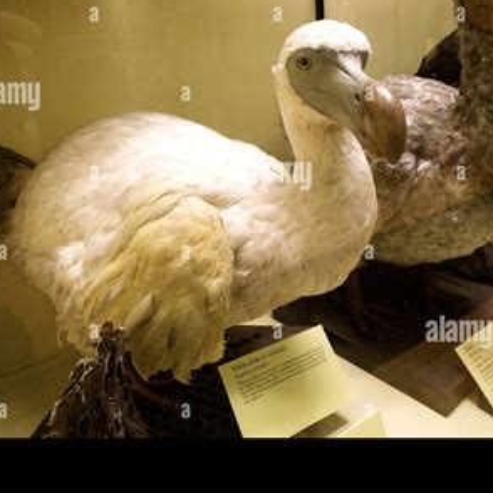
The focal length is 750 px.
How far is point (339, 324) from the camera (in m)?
1.107
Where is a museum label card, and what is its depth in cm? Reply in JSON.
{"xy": [285, 384], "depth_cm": 91.9}
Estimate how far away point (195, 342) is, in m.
0.786
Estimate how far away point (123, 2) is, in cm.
99.0
